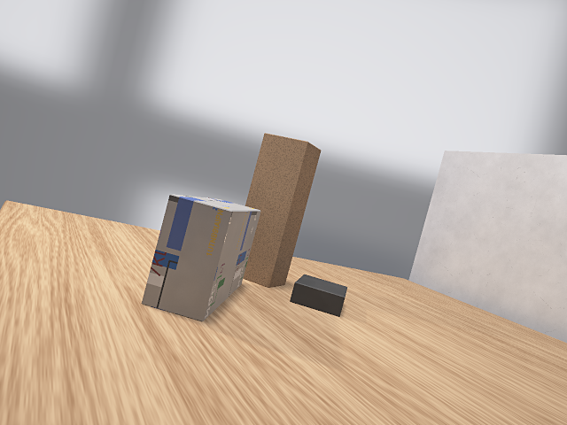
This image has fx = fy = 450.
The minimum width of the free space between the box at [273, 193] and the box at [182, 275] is 3.4 centimeters.
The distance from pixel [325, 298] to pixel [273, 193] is 14.1 centimeters.
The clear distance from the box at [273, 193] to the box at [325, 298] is 2.2 centimeters.
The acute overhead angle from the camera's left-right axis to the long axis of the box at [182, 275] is 85 deg.
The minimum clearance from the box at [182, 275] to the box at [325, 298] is 5.8 centimeters.
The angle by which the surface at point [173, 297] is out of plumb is 0 deg.
